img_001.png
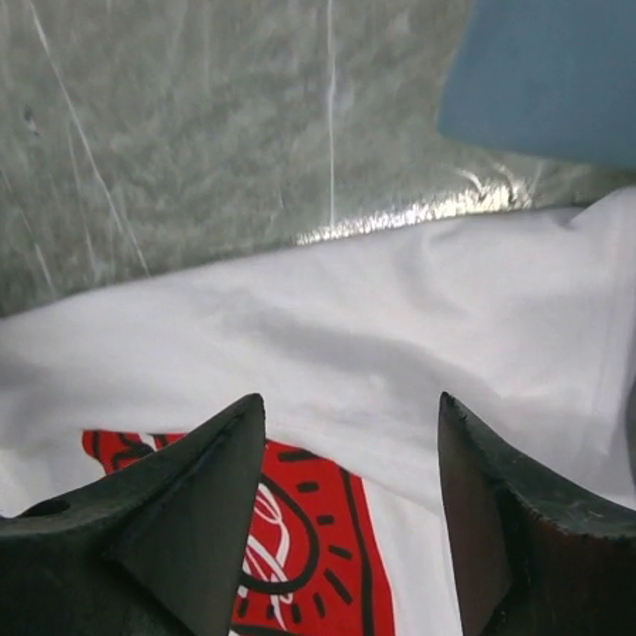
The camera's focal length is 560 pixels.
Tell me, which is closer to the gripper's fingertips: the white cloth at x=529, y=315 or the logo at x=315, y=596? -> white cloth
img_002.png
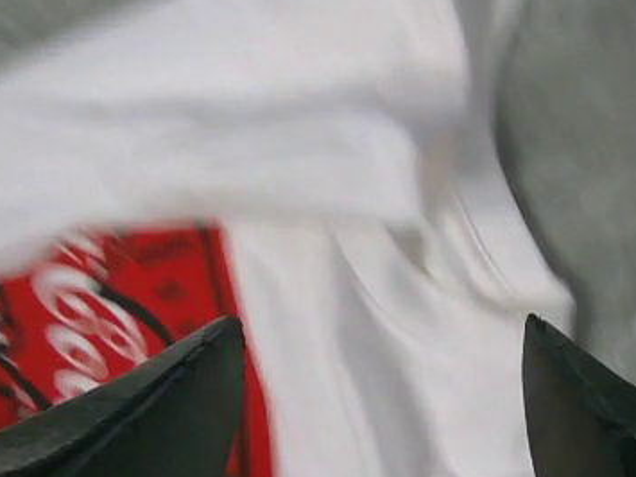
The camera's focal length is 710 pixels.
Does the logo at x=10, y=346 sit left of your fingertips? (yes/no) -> yes
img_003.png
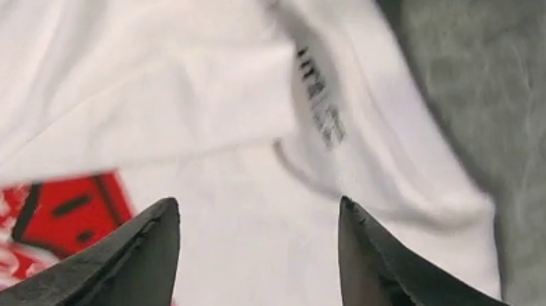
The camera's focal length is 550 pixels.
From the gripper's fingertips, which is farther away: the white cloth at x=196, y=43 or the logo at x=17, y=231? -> logo
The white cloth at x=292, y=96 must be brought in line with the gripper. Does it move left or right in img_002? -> right
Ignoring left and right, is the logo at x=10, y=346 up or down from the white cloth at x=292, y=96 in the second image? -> down
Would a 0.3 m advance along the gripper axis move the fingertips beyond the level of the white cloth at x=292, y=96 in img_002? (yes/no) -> yes
